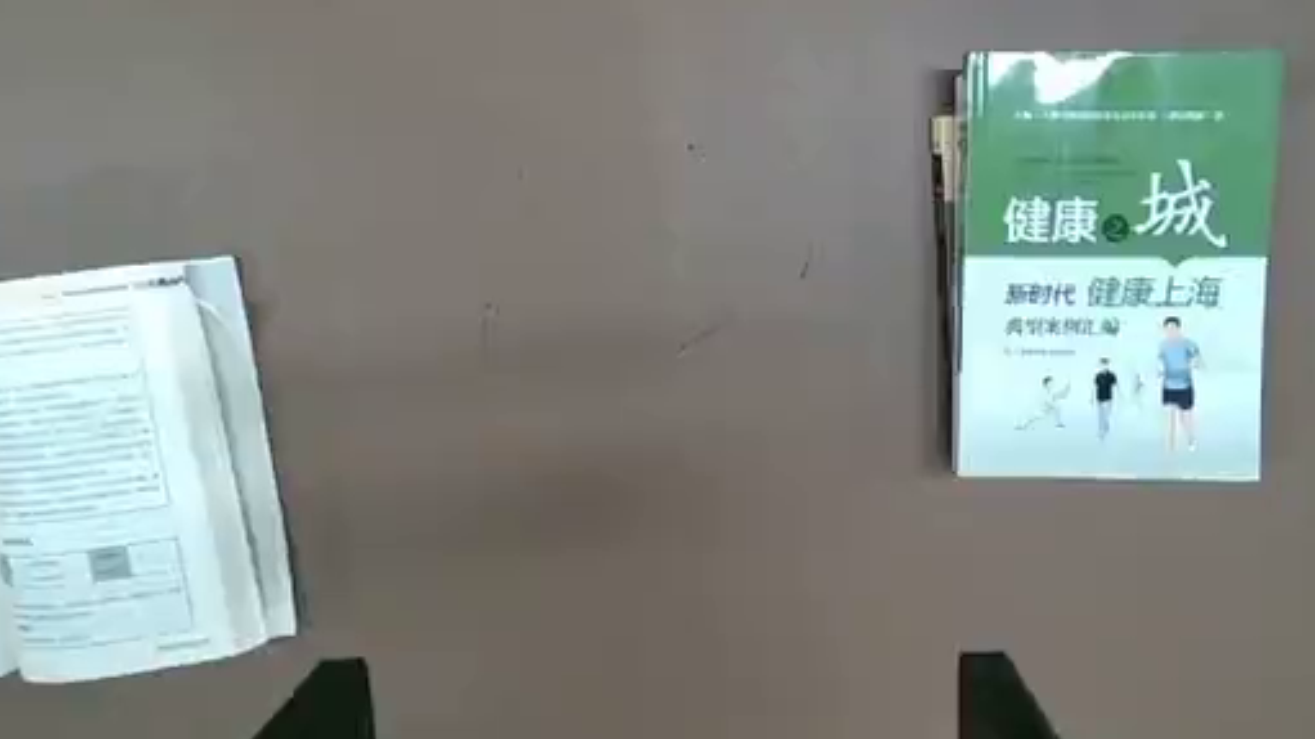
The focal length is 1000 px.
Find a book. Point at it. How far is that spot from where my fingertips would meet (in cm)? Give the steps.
Where the fingertips would meet: pixel (674, 660), depth ≈ 15.6 cm
Book: pixel (93, 523), depth ≈ 58.7 cm
Forward = object depth - fingertip depth = 58.7 - 15.6 = 43.1 cm
Right of the fingertips ≈ -36.8 cm
Down from the fingertips ≈ 7.2 cm
Straight-line distance = sqrt(forward^2 + right^2 + down^2) = sqrt(43.1^2 + (-36.8)^2 + 7.2^2) = 57.1 cm
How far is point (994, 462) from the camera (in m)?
0.58
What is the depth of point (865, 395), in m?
0.61
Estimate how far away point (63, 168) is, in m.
0.60
